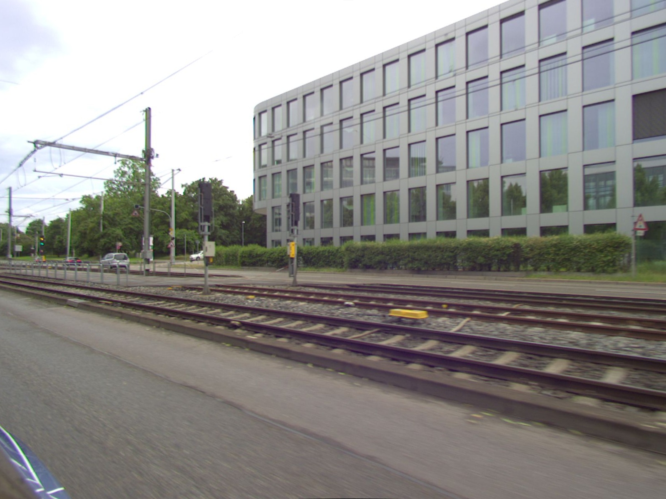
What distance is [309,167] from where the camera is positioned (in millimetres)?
41586

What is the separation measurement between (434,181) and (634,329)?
25689mm

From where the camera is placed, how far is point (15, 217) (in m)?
62.4

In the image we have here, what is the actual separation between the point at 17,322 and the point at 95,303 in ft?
11.6

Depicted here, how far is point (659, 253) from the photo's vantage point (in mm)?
21859

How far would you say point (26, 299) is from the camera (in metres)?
15.4

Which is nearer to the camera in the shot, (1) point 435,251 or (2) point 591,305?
(2) point 591,305

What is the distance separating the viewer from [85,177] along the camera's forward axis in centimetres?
2461

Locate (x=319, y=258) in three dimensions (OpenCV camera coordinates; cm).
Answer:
(-104, 67, 3279)

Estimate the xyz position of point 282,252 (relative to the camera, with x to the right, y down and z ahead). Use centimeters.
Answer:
(-406, 21, 3355)

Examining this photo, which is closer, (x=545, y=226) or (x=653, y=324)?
(x=653, y=324)

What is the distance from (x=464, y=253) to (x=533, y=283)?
4.65 meters

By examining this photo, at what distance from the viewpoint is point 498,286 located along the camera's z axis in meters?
16.6

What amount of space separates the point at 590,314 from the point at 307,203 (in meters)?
34.4

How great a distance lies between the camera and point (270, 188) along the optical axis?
45.1m

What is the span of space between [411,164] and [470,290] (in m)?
20.2

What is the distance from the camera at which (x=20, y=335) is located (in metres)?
8.07

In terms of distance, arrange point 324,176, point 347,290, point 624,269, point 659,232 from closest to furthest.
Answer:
point 347,290
point 624,269
point 659,232
point 324,176

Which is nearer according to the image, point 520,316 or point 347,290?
point 520,316

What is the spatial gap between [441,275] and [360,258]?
19.6 ft

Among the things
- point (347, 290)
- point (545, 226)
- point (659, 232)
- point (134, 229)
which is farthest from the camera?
point (134, 229)

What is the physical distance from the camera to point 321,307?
1087cm

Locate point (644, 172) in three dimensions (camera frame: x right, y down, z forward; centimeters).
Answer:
(1993, -478, 2564)
